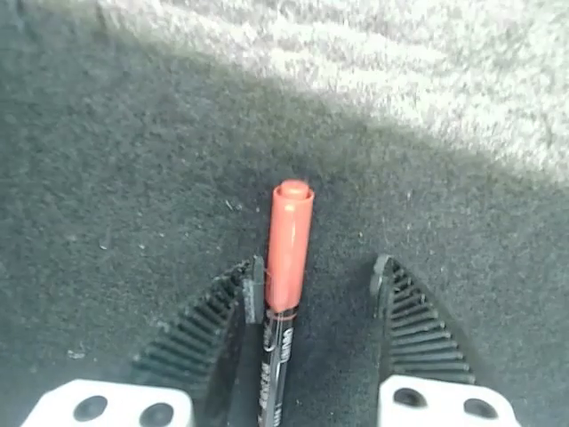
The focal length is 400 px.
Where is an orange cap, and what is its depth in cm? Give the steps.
Position in the image: (293, 196)
Opposite edges: (282, 311), (294, 180)
Span in pixels = sqrt((294 - 282)**2 + (311 - 180)**2) = 132 px
Real span ~ 4.2 cm
Distance from the camera = focal length * real span / span in pixels = 400 * 4.2 / 132 = 12.7 cm
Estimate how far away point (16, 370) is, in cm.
17.1
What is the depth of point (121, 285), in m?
0.150
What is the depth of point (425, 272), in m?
0.141
